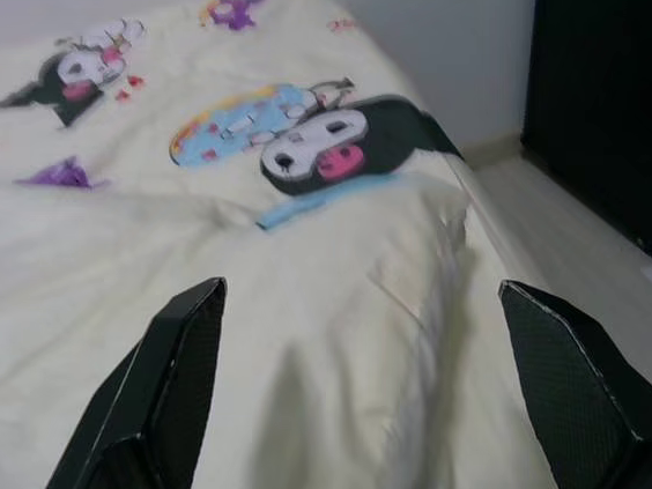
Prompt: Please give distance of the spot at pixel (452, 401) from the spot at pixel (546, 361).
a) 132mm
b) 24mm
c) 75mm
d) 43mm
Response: a) 132mm

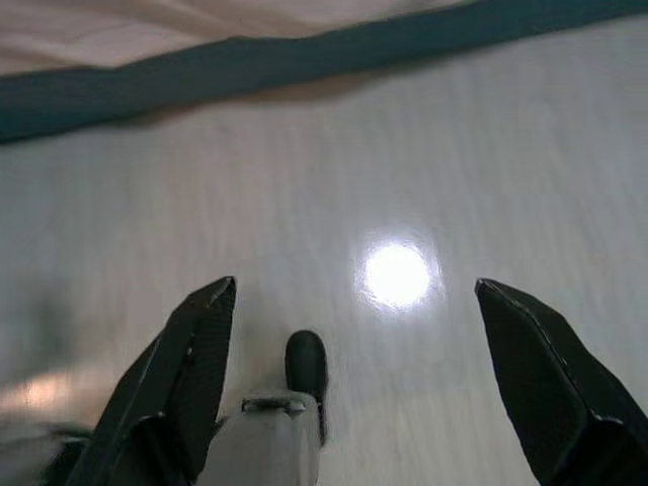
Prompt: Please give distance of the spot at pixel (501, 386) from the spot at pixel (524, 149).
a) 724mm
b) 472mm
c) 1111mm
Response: a) 724mm

